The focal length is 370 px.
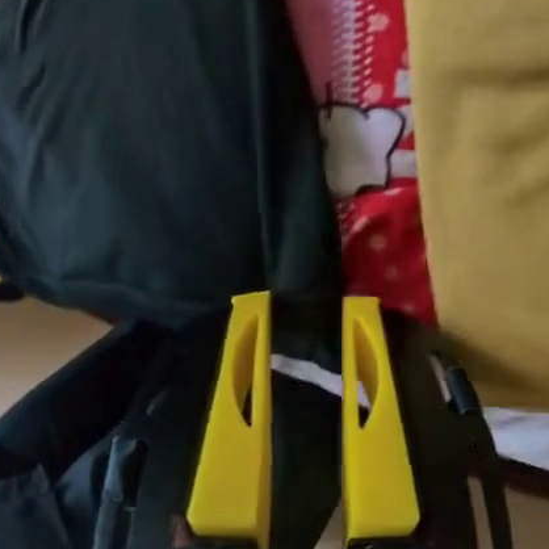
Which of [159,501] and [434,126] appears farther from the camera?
[434,126]

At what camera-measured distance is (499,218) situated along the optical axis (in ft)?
0.347

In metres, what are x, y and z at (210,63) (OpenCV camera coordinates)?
(-0.031, -0.099, 0.158)

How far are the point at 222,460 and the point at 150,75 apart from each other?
0.192 m

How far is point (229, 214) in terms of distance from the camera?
0.179 m

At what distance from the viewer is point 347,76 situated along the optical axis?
135 mm

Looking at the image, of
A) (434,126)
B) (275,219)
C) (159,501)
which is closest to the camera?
(159,501)

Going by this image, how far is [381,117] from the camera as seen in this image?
0.136 m

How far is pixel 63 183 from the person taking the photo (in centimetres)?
25.2

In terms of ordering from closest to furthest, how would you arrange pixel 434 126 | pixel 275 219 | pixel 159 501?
pixel 159 501, pixel 434 126, pixel 275 219

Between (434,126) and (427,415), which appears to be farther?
(434,126)

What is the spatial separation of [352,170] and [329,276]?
0.046m

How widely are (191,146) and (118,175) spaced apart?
0.063 m

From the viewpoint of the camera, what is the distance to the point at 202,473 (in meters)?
0.064

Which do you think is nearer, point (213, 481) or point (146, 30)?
point (213, 481)

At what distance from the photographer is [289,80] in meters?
0.141

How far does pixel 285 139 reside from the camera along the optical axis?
14.8cm

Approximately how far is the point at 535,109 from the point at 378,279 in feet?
0.302

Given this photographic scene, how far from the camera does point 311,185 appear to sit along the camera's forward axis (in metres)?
0.150

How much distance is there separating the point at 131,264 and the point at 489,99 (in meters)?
0.206

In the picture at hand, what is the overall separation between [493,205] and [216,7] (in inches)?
5.72

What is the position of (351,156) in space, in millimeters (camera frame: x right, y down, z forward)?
(31, -49, 147)

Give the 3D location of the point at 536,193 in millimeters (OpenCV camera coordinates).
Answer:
(79, -27, 95)
